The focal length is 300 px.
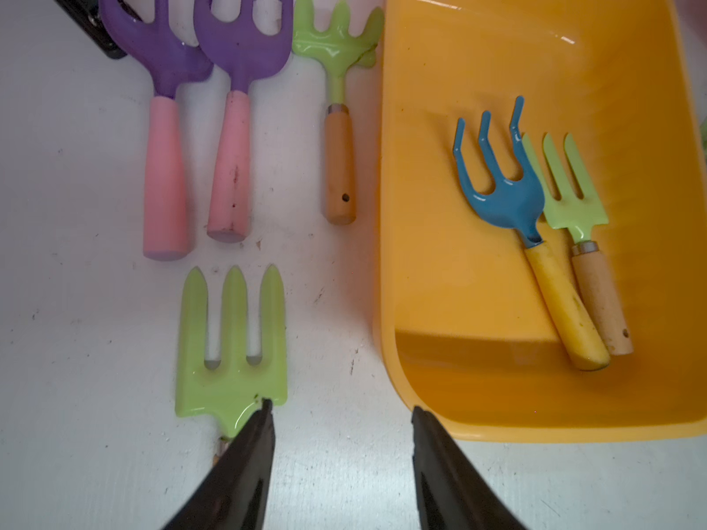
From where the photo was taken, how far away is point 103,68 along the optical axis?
0.692 ft

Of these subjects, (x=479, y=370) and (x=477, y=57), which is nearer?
(x=479, y=370)

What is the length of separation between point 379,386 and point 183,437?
134 millimetres

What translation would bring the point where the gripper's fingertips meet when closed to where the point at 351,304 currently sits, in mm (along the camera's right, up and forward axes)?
(3, 21, 130)

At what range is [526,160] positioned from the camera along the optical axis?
27.0 centimetres

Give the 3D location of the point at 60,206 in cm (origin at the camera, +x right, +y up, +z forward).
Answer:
(-19.9, 3.8, 19.1)

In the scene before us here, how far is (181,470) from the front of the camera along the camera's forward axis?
185 millimetres

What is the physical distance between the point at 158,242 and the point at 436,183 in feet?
0.706

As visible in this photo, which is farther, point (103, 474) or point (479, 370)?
point (479, 370)

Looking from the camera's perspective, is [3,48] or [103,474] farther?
[3,48]

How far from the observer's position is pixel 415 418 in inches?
3.63

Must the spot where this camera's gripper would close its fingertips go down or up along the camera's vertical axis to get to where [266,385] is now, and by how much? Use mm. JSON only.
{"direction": "down", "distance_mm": 26}

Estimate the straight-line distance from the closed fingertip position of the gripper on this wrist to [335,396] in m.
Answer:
0.124

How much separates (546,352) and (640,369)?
2.67 inches

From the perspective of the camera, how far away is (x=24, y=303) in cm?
17.9

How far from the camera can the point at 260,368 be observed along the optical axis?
19.8cm

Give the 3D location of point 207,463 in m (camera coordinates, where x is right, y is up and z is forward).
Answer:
(-0.095, -0.120, 0.189)

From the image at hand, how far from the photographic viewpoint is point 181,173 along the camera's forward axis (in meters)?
0.198

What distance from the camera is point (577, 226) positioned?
0.268 metres

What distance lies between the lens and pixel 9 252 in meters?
0.181

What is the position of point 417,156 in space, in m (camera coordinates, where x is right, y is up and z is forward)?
(0.054, 0.088, 0.257)

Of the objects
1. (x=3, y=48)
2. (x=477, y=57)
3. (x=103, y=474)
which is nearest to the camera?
(x=103, y=474)

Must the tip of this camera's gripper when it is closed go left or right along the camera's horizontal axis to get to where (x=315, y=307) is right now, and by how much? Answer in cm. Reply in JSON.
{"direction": "left", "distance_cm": 2.4}

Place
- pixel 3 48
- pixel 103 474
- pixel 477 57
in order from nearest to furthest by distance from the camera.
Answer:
1. pixel 103 474
2. pixel 3 48
3. pixel 477 57

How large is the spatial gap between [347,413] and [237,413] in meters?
0.075

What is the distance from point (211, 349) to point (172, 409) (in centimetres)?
4.1

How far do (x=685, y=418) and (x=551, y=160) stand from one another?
20.3cm
